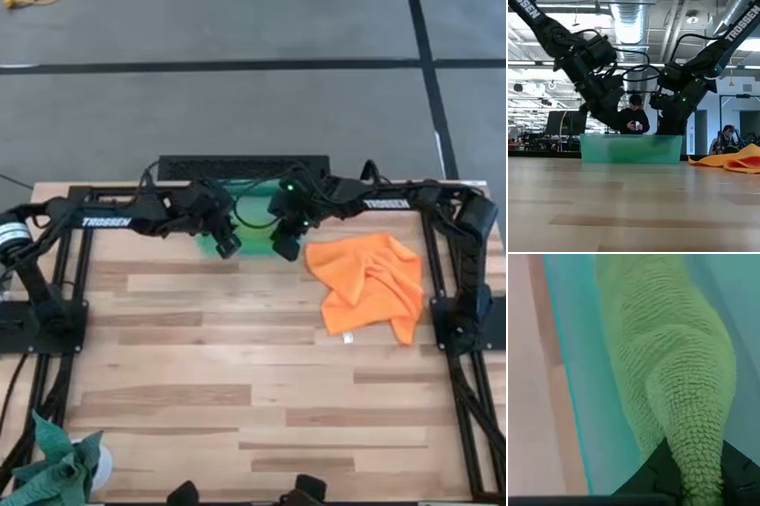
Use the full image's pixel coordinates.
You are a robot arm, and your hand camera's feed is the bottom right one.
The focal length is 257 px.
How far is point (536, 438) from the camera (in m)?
0.169
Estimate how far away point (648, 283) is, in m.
0.103
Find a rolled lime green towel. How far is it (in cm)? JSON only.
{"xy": [672, 372], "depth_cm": 8.8}
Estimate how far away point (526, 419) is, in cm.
17.4
